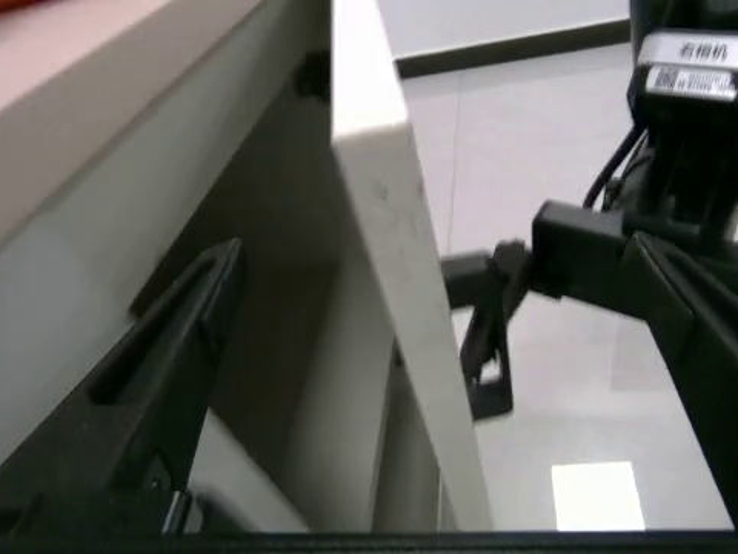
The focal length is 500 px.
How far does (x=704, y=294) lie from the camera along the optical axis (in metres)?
0.101

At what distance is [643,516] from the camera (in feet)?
2.337

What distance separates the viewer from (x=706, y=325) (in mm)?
93

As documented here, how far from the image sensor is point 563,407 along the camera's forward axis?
854 millimetres

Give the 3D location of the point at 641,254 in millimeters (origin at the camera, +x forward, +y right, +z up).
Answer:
(118, 66, 5)

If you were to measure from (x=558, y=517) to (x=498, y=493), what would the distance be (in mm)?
94

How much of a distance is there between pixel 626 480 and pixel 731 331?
80.4cm

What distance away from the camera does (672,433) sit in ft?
2.582

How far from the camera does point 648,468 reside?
758 mm

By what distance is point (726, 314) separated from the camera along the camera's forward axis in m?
0.094

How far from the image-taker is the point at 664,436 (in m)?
0.786

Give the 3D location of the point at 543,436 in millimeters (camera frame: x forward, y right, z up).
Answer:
(829, 295, -269)

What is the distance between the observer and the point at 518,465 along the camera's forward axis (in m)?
0.802

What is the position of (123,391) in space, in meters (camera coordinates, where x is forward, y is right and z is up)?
(0.087, -0.041, -0.019)
